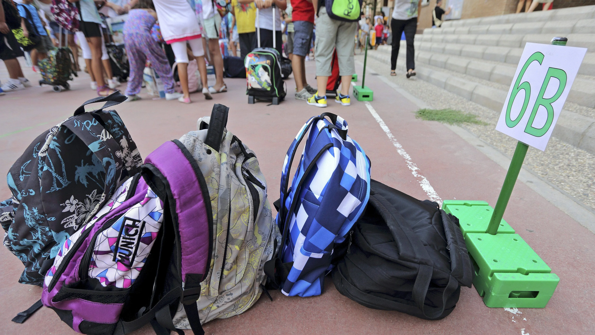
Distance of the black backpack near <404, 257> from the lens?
Approx. 77.1 cm.
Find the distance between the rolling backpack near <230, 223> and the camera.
Approx. 76.9 cm.
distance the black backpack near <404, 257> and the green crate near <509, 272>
Approx. 29.6 cm.
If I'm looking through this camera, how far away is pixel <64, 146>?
Approx. 81.3 cm.
